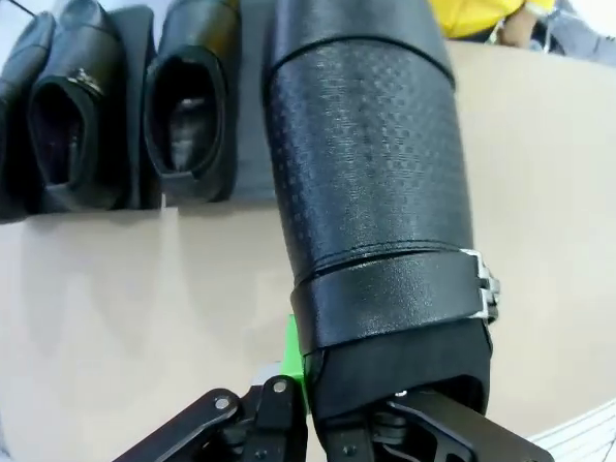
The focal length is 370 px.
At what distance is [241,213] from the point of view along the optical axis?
1.427 ft

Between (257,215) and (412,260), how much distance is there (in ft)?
1.161

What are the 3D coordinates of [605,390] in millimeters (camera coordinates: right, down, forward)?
(450, 240, 402)

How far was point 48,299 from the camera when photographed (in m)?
0.402

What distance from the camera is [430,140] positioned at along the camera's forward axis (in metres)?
0.103

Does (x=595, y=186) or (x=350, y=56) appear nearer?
(x=350, y=56)

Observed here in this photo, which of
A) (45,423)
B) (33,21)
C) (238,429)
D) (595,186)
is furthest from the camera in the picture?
(595,186)

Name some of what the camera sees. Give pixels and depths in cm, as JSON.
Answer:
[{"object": "black stand", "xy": [248, 104], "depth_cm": 37.3}, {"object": "black shoe", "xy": [365, 166], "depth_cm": 10.0}]

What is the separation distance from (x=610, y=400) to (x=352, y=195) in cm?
60.8

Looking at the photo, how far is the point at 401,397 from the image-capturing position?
89 millimetres

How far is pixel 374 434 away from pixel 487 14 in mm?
689

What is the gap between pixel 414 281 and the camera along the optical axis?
9.1cm

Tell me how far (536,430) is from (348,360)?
484 millimetres

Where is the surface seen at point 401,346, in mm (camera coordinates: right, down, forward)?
(24, 29, 89)

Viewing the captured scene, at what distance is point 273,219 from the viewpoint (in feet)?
1.427

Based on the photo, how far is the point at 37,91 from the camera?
0.265m

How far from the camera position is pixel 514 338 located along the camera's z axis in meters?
0.416

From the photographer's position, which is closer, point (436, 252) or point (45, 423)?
point (436, 252)
